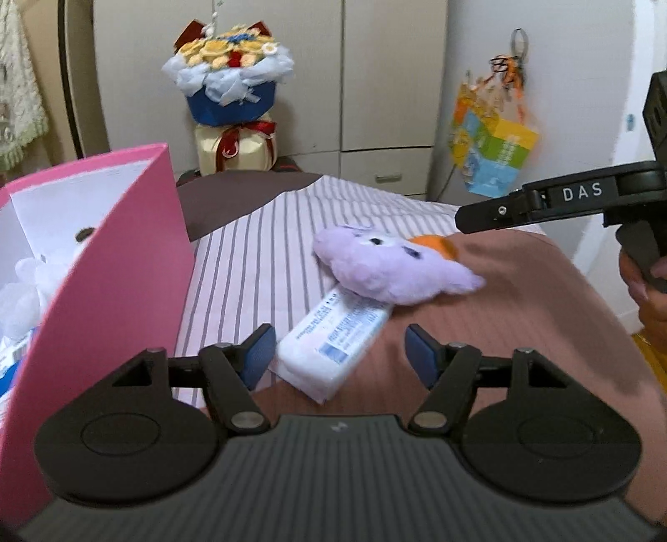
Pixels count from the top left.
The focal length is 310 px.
Between point [124, 64] and point [297, 462], the one more in the foreground is point [297, 462].
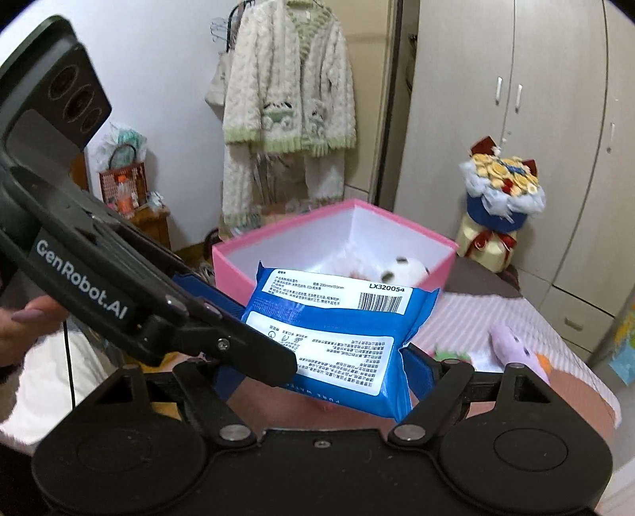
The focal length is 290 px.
Between point [128, 112] and point [95, 362], the one more in the foreground is point [95, 362].
